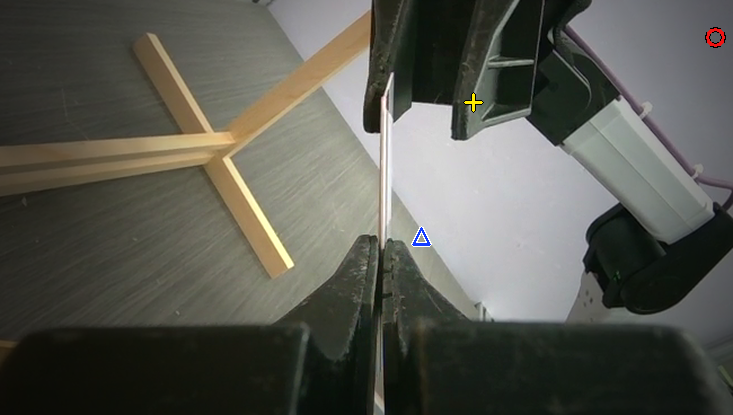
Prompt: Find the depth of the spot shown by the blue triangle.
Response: About 91.5 cm.

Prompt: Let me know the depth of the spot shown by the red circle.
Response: About 73.9 cm.

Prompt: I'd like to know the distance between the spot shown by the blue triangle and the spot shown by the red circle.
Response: About 58.6 cm.

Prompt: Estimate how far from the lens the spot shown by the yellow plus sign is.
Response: About 16.4 cm.

